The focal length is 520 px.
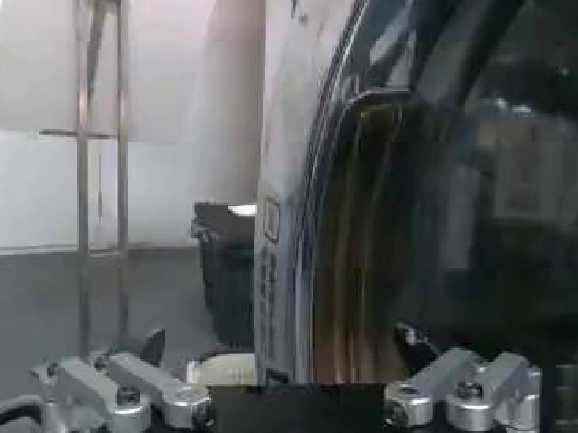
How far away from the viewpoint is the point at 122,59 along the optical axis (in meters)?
1.413

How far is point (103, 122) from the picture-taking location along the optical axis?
142.3 cm

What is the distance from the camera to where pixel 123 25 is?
54.99 inches

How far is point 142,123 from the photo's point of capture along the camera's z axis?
1.503 metres
